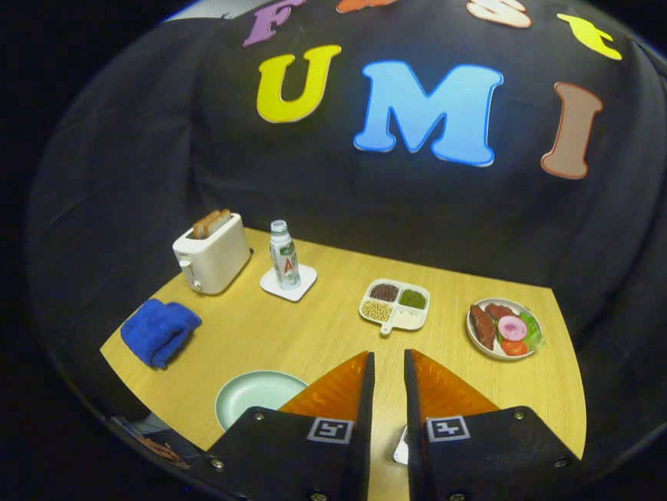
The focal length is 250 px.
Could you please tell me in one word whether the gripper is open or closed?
Open

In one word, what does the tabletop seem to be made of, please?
Wood

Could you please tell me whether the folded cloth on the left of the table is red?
No, it is blue.

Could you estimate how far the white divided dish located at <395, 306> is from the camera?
54.4 centimetres

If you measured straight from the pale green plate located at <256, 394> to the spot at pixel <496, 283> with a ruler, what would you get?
66.5 centimetres

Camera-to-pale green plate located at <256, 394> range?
36.5 centimetres

